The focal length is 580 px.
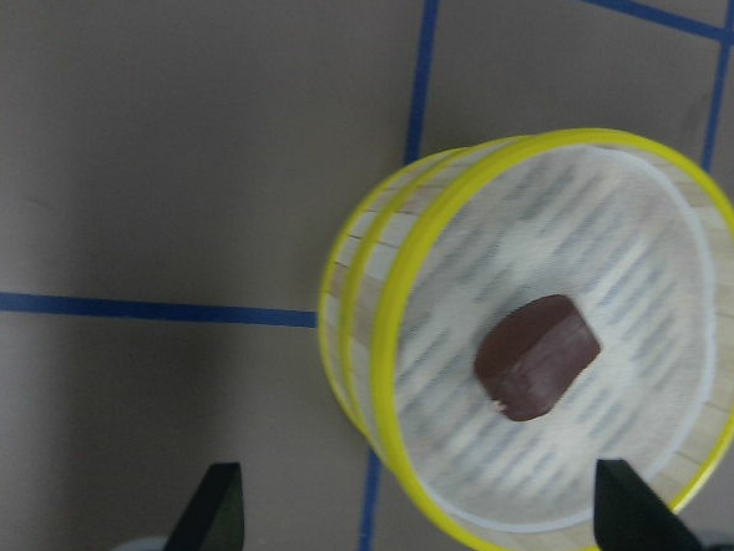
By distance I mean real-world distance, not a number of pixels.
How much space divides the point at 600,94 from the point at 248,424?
32.8 centimetres

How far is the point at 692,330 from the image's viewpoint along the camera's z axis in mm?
342

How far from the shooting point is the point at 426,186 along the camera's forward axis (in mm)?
285

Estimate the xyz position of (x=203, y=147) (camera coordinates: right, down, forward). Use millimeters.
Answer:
(-94, -74, 332)

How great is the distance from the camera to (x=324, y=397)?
375 millimetres

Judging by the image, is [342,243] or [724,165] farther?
[724,165]

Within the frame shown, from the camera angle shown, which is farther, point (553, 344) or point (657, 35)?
point (657, 35)

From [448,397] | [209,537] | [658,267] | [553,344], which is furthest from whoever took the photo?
[658,267]

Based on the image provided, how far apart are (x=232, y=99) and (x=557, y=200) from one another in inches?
7.54

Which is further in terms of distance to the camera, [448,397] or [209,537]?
[448,397]

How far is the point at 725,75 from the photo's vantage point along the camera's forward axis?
435mm

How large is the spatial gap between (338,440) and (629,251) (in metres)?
0.216

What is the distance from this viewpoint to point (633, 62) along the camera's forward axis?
0.409 meters

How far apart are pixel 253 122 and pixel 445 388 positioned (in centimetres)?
18.7

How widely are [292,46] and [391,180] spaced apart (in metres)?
0.098

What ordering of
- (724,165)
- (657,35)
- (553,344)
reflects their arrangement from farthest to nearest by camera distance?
(724,165) → (657,35) → (553,344)

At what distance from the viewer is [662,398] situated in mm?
345

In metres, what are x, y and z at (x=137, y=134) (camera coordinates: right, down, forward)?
(-0.128, -0.079, 0.321)

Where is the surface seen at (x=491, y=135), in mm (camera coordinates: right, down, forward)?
(83, -94, 384)

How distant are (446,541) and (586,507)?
12.7 cm

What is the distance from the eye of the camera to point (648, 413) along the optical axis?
344mm

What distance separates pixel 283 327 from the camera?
0.361 m

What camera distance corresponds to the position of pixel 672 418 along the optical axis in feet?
1.123
